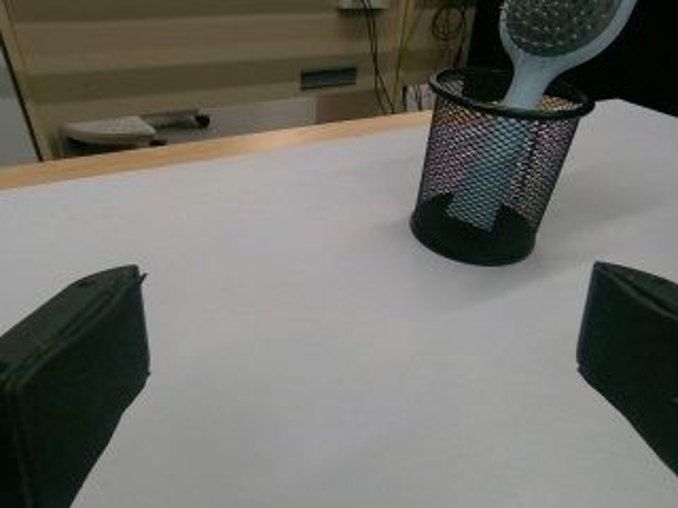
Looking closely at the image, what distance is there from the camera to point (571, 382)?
21.8cm

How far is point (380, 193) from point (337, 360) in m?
0.18

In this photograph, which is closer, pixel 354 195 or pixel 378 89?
pixel 354 195

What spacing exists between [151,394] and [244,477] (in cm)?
5.7

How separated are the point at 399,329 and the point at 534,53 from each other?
177mm

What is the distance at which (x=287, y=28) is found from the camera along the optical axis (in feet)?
4.54

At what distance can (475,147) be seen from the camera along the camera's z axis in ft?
0.82

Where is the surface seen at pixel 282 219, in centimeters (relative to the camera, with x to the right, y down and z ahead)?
(-3.9, -2.4, 32.0)

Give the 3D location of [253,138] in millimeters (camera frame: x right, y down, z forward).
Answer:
(-92, -123, 485)

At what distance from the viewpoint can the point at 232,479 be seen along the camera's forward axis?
0.17 meters

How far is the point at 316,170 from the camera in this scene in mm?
387

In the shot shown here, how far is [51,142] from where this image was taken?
1.25 metres

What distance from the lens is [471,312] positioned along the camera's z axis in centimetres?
25.3

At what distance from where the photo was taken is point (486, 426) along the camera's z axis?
0.19m

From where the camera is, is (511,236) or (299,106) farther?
(299,106)

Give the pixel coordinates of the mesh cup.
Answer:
[501,168]

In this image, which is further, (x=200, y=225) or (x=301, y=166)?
(x=301, y=166)

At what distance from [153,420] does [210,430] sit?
0.080 ft
